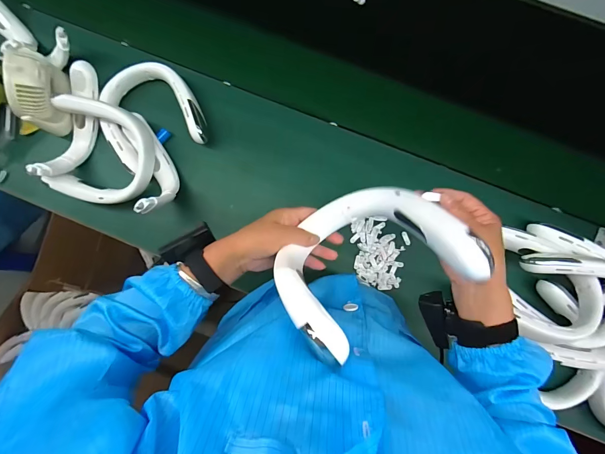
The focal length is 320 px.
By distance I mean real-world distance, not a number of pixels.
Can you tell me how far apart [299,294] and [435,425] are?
15.6 centimetres

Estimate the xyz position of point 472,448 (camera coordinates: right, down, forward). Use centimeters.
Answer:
(11.9, 15.6, 22.6)

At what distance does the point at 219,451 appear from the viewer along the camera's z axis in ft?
0.623

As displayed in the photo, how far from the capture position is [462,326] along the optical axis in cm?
38.7

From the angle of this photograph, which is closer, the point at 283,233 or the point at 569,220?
the point at 283,233

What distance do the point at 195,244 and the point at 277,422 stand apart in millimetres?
259

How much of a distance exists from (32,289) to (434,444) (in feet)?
3.359

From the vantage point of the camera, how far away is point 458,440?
0.231m

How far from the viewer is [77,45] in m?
0.649

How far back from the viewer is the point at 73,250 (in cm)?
92.8

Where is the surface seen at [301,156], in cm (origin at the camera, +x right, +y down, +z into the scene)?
(-0.2, -15.4, 69.4)

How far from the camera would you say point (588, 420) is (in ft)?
2.012

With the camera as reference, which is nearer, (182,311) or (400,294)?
(182,311)

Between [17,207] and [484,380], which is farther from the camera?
[17,207]

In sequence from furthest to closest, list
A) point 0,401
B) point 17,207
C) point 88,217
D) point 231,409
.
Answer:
point 17,207
point 88,217
point 0,401
point 231,409

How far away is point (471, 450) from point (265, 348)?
168 mm

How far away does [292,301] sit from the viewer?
1.049 ft

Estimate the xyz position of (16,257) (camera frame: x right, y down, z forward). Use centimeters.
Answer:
(-117.5, 12.6, 131.3)

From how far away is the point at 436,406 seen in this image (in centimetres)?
25.7

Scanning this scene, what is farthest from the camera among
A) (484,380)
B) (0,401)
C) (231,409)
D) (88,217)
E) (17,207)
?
(17,207)

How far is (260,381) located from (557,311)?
25.49 inches

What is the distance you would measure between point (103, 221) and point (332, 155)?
0.497 meters

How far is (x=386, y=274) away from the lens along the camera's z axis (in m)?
0.647
